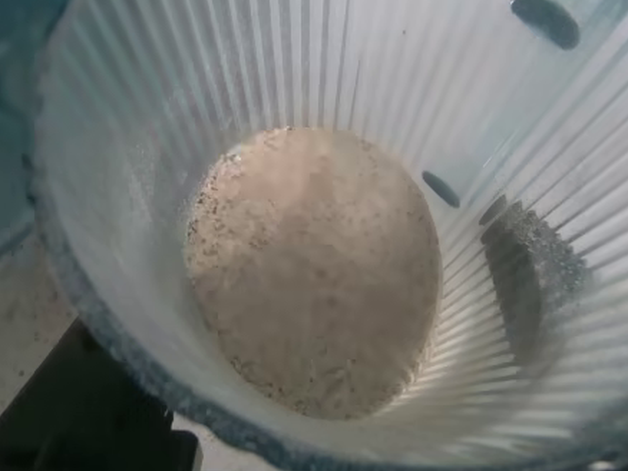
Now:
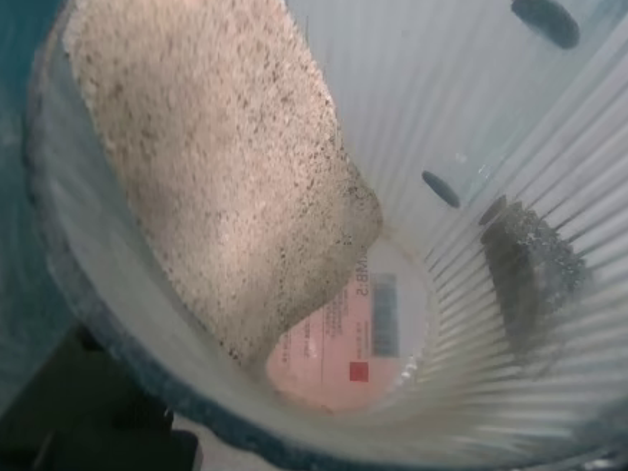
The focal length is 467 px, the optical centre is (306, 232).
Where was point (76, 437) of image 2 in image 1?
on the gripper
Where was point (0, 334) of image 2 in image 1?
out of view
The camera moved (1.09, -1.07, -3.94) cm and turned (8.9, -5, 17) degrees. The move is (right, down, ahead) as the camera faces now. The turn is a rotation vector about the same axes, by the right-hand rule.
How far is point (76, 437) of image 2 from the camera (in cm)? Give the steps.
In image 1: it moves with the camera, so can't triangulate
Depth ≈ 6.7 cm
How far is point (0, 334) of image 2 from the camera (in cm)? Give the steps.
In image 1: out of view, so can't triangulate
Depth ≈ 18.0 cm
